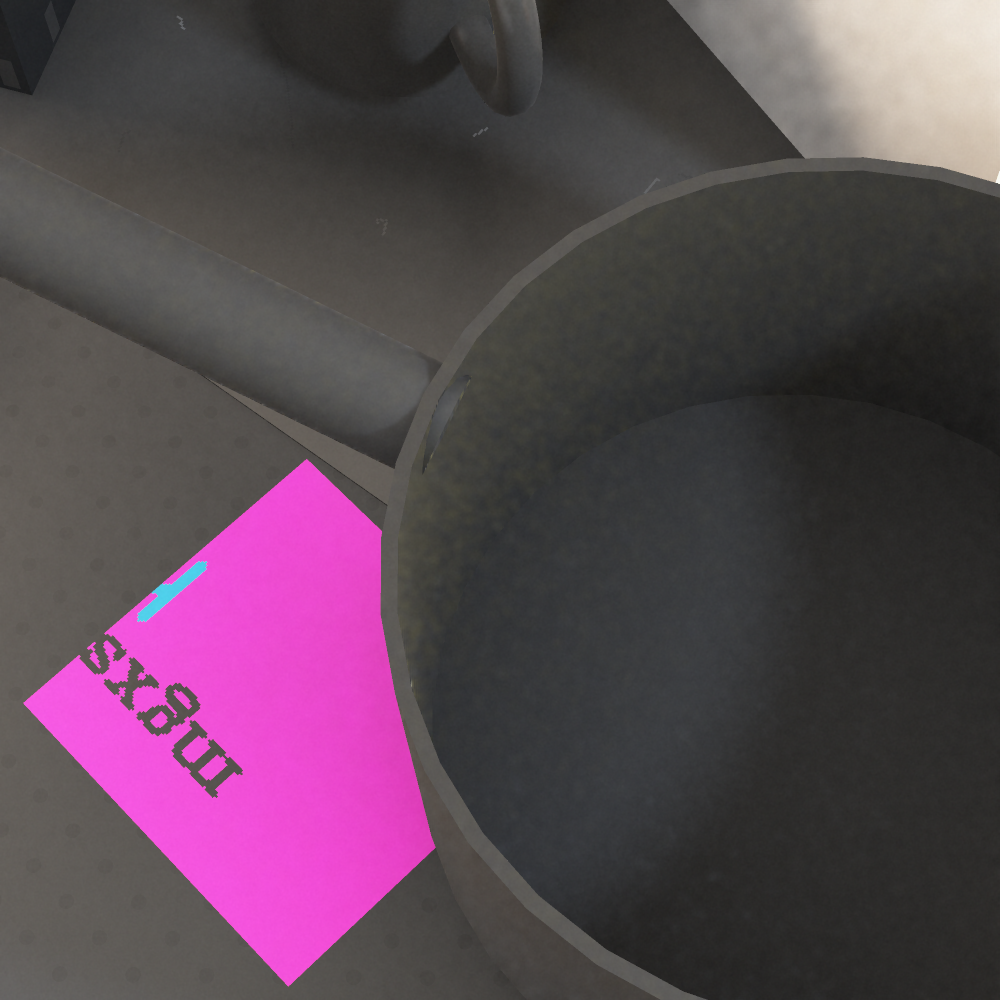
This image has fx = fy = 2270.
Is it more than 0.2 metres from the camera to the spot at (355, 73)? True or false?
Answer: True
In this picture, how far from the camera is the spot at (950, 674) in m? Roughly is fine. Leave out the unit.
Answer: 0.49
Kindly provide the distance between the spot at (487, 494) and the spot at (324, 247). Answer in m. Roughly is fine. Leave out the unit.
Answer: 0.09
Tell me how far into the scene the spot at (625, 337) sits, measured from the camera. Answer in m. Roughly is fine. Leave out the unit.
Answer: 0.47
Camera distance of the spot at (28, 995) in m? Roughly is fine. Leave out the unit.
Answer: 0.47
Where along the depth axis is the spot at (487, 494), counting from the camera in m? Roughly is fine. Leave out the unit.
Answer: 0.48
depth of the spot at (324, 247)
Answer in m. Roughly is fine. Leave out the unit.
Answer: 0.54
